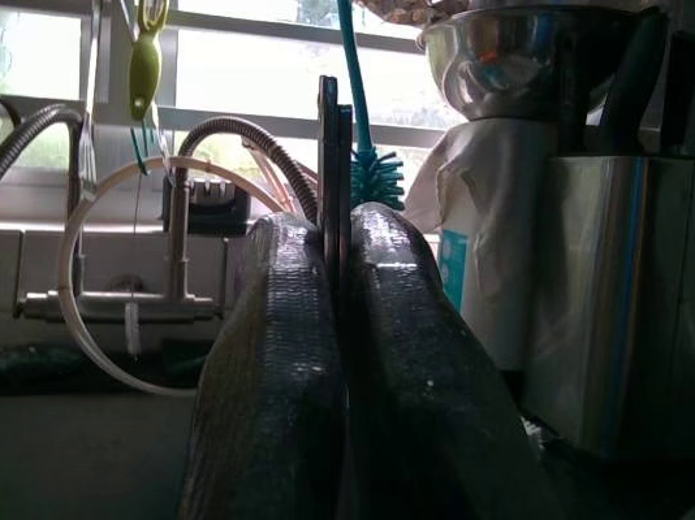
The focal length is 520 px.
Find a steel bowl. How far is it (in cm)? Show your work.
Location: (500, 61)
Endpoints: (530, 7), (530, 117)
Size in pixels = 117 - 7 = 110 px
Physical size ≈ 9.4 cm
Distance = focal length · physical size / size in pixels = 520 · 9.4 / 110 = 44.4 cm
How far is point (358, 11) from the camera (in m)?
0.587
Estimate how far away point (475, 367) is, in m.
0.061
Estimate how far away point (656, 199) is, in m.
0.367
